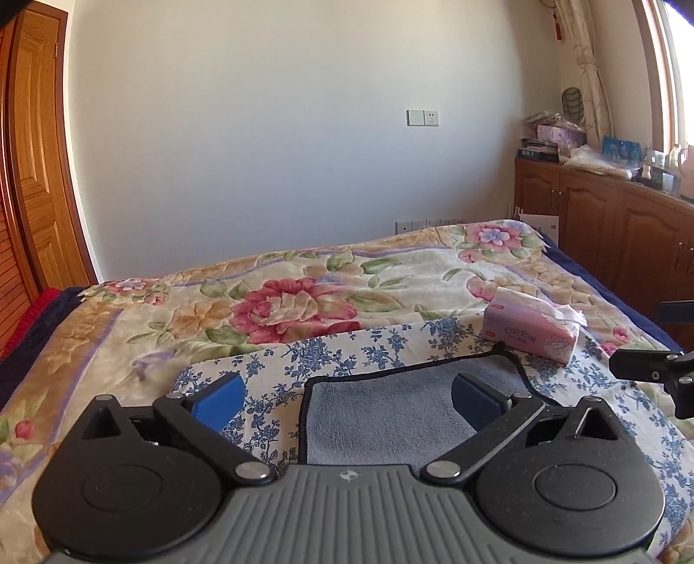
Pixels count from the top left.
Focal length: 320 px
A string stretched from pixel (95,207) to pixel (194,100) would measure 2.7 ft.
The distance between the camera and pixel (159,301) comes out to 2.4 ft.
Pixel (475,63) lies at a distance from pixel (236,392) of about 6.3 ft.
Weighing pixel (132,489) against pixel (236,392) for camera distance, the nearer is pixel (132,489).
The image puts pixel (194,100) at a depth of 4.0 ft.
The range from the camera to pixel (95,207) is 4.4 ft.
In camera coordinates, pixel (505,118) has a depth of 4.8 ft.
